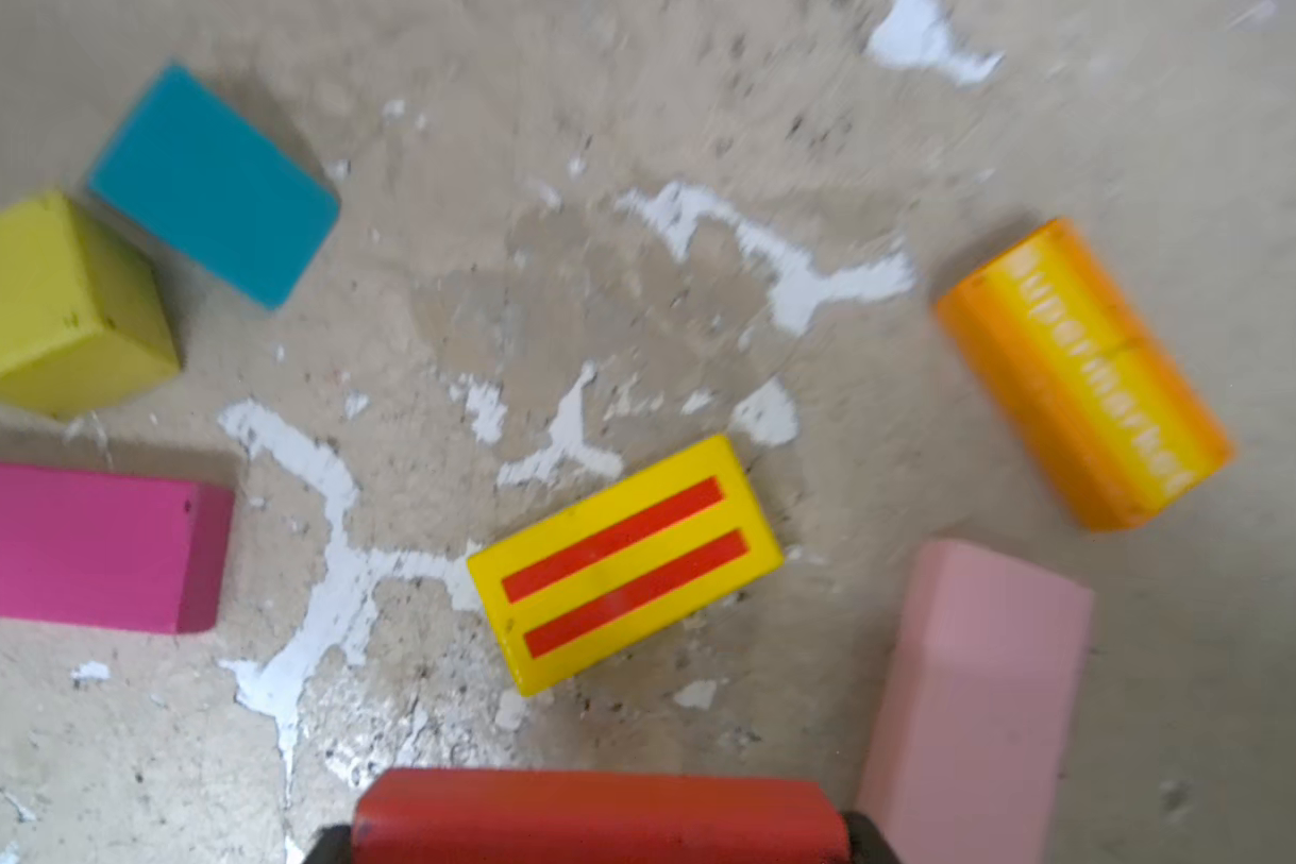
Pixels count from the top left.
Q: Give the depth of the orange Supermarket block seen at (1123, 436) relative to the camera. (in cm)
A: 14.5 cm
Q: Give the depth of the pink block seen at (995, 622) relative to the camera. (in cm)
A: 14.0 cm
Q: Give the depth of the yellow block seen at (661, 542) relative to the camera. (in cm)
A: 14.3 cm
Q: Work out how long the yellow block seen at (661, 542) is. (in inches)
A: 2.2 in
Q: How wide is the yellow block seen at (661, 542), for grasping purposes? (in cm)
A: 2.8 cm
